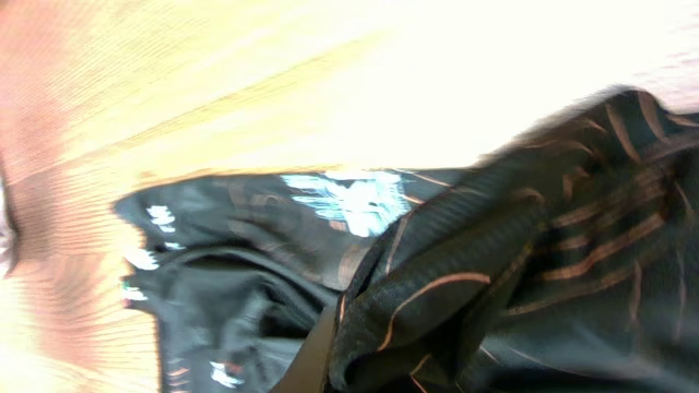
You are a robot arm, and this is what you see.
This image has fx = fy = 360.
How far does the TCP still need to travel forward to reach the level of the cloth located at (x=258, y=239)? I'd say 10.7 cm.
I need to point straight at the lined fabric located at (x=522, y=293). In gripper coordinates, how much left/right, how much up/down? It's 6.8 cm to the right and 2.0 cm down.
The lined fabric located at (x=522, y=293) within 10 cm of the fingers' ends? yes
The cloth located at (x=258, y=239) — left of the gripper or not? yes
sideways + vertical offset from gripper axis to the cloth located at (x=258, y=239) The alignment correction needed for the cloth located at (x=258, y=239) in gripper coordinates is 5.3 cm to the left and 4.0 cm down.
